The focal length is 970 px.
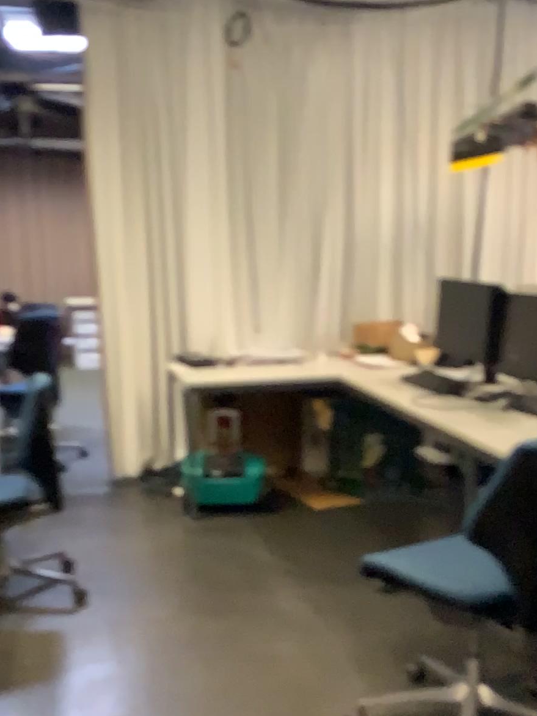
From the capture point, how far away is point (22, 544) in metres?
4.36

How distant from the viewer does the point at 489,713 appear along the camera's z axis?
273 cm

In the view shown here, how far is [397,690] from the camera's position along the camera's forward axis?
305cm

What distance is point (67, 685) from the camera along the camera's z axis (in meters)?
3.10

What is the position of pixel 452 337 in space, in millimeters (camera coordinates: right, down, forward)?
(910, -100, 4781)

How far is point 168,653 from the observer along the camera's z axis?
334 cm

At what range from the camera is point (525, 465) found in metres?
2.35

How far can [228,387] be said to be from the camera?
497cm

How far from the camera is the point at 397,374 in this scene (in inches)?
186

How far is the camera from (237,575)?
4.13 metres
